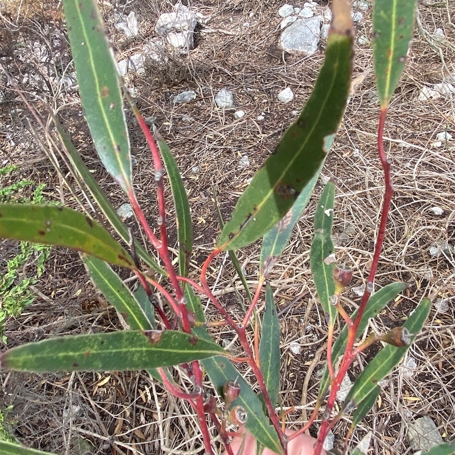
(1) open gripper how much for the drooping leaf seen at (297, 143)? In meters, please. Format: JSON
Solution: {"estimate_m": 0.017}
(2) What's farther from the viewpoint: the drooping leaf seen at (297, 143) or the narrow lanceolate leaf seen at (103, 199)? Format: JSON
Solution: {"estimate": "narrow lanceolate leaf"}
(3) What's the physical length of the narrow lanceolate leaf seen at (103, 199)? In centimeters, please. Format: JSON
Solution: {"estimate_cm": 8.5}
